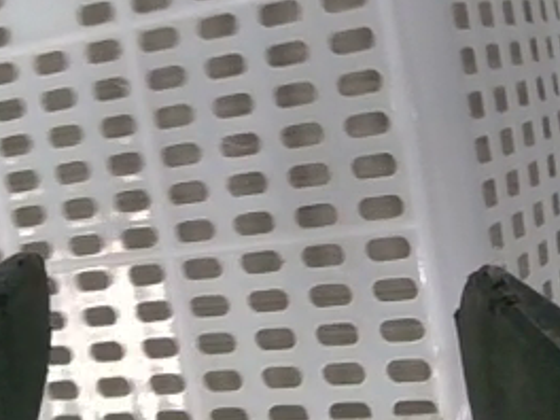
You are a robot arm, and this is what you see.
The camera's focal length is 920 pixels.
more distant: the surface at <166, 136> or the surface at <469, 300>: surface at <166, 136>
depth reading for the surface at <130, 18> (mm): 220
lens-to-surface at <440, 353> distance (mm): 207
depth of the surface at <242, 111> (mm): 219
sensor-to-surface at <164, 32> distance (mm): 221
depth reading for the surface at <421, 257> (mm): 205
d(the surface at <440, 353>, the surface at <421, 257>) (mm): 22
